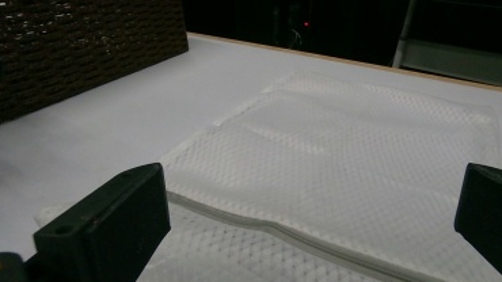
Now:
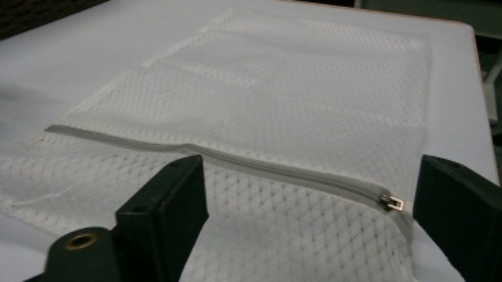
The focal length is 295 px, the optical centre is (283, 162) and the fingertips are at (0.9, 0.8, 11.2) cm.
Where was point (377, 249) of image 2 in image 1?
out of view
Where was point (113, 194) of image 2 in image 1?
[200, 270]
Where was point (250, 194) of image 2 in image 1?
out of view
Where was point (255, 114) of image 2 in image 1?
[328, 188]
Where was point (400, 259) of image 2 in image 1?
out of view
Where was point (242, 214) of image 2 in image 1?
out of view
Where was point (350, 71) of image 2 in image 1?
[416, 143]
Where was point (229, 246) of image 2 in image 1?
out of view
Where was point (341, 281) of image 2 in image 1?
out of view
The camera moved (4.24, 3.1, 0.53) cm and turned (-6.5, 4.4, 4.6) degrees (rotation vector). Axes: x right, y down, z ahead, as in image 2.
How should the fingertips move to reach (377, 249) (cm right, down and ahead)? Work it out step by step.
Same point in image 1: out of view, so can't triangulate
Depth by eye ~ 13.8 cm
Right of the camera = (x - centre x) * depth / focal length = (377 - 283) * 13.8 / 295 = 4.4 cm
Down from the camera = (y - centre y) * depth / focal length = (249 - 162) * 13.8 / 295 = 4.1 cm
From the fingertips = (right, down, depth) - fingertips = (4.4, 4.1, 13.8) - (0.9, 0.8, 11.2) = (3.5, 3.3, 2.6) cm
Between the fingers? no
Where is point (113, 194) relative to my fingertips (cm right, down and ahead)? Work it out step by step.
Same point in image 1: (200, 270)
Lens distortion: small
With the camera's turn undone = (200, 270) rotated by (6.5, -4.4, -4.6) degrees = (186, 242)
Disparity in x = 186 - 113 = 73 px
Pixels from centre = 186 - 283 = -97 px
Depth = (focal length * move right - pixels from centre * move ahead) / disparity = (295 * 4.24 - (-97) * 0.53) / 73 = (1250.8 - (-51.41)) / 73 = 1302.21 / 73 = 17.8 cm
Right of the camera ~ -10.4 cm
Down from the camera ~ 2.0 cm
From the fingertips = (right, down, depth) - fingertips = (-10.4, 2.0, 17.8) - (0.9, 0.8, 11.2) = (-11.3, 1.2, 6.6) cm
Between the fingers? no
